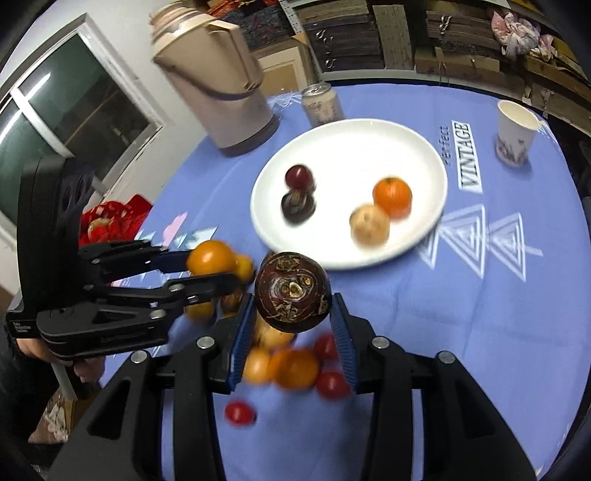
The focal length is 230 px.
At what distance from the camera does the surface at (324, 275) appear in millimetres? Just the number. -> 117
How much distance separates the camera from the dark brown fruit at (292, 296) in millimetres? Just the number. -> 107
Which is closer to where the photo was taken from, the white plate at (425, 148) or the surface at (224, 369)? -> surface at (224, 369)
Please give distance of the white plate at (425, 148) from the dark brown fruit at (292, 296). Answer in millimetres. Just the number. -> 267
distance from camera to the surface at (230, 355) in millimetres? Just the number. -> 70
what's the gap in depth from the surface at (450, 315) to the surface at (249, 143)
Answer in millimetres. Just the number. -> 268
